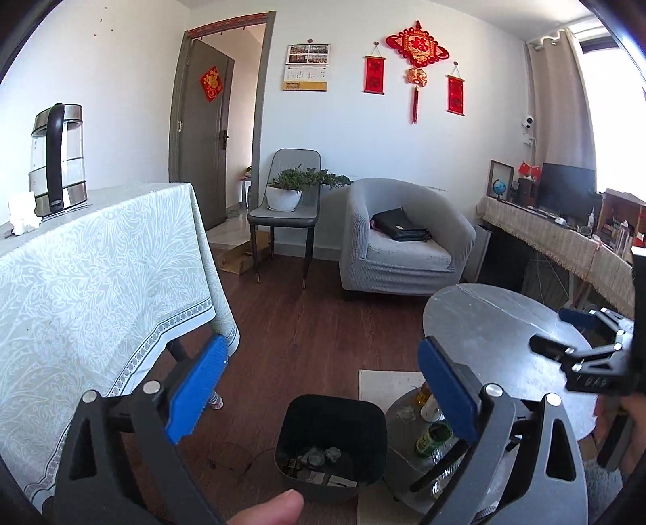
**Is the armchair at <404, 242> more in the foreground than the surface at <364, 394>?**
no

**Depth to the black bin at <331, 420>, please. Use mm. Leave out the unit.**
552

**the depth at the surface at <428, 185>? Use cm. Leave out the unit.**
162.9

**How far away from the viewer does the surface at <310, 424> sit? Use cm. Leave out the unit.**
56.2

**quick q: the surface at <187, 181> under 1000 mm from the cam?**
no

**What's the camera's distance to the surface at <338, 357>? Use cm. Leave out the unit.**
100.5

